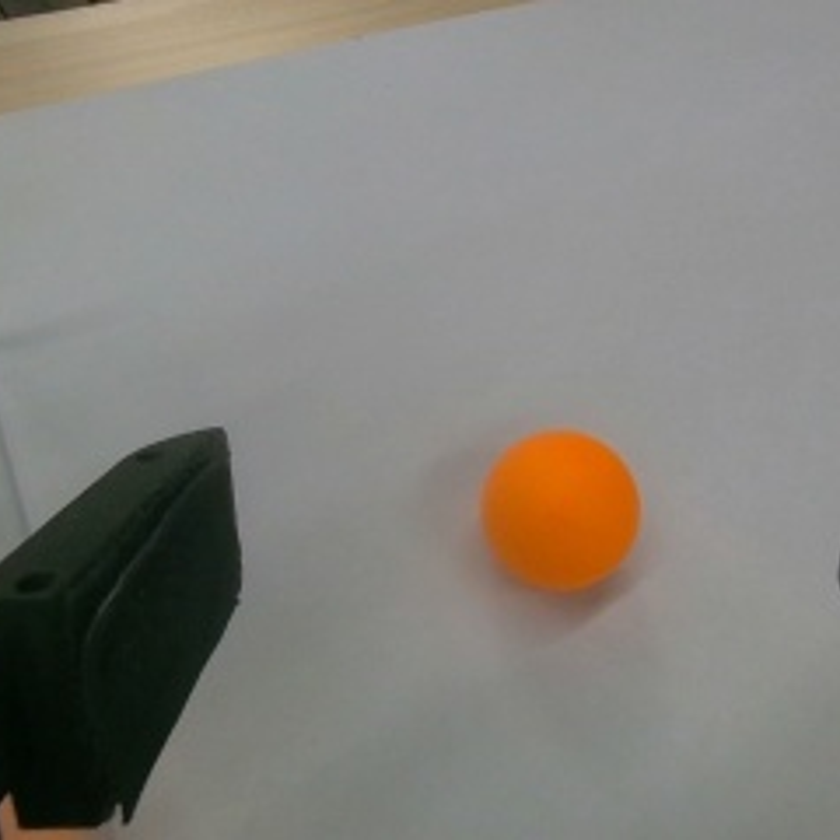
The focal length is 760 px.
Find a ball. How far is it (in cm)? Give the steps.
Location: (558, 509)
Edge pixels: (481, 511), (642, 511)
Size in the image = 642 − 481 = 161 px
True size ≈ 3.9 cm
Depth = focal length × true size / size in the image = 760 × 3.9 / 161 = 18.4 cm
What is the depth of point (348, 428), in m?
0.223
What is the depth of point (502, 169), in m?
0.296
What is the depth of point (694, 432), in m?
0.237
